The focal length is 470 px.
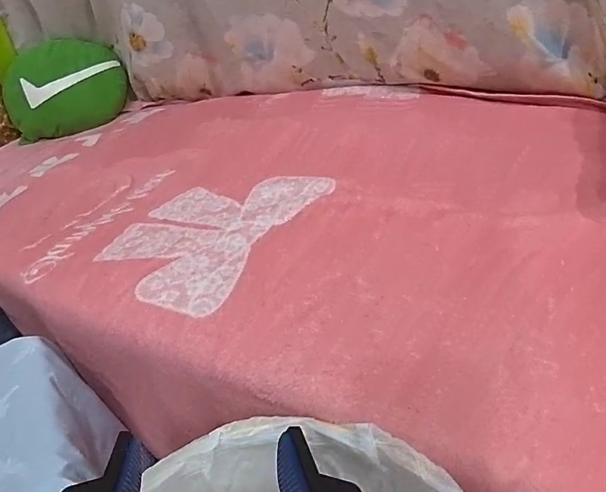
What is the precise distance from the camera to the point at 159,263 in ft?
1.623

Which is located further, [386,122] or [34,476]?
[386,122]

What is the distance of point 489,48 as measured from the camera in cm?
71.7

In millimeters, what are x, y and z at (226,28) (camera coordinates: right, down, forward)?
(-142, -479, 941)

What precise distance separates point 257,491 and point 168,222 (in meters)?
0.348

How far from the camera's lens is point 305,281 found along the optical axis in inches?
17.19

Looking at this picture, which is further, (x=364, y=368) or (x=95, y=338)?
(x=95, y=338)

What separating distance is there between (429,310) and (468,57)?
573 millimetres

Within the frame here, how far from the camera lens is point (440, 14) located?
28.32 inches

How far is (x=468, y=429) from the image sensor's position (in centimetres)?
28.2

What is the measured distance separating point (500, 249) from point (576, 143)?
0.297 metres

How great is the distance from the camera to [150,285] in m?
0.458

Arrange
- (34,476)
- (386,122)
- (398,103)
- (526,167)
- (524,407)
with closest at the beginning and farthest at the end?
(524,407) → (34,476) → (526,167) → (386,122) → (398,103)

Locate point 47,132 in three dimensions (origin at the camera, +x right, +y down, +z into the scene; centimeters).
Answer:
(-66.5, -33.5, 111.5)

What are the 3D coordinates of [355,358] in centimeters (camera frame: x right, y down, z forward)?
(4.1, 8.4, 34.9)

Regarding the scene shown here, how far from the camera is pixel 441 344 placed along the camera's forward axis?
1.137 ft

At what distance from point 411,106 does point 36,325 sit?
26.89 inches

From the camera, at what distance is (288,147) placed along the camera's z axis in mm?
702

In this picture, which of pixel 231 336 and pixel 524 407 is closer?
pixel 524 407

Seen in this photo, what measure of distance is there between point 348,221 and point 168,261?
20.0 centimetres

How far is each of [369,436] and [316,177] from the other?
1.233 feet

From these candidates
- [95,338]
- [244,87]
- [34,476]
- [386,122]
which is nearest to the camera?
[34,476]

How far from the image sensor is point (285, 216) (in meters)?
0.539
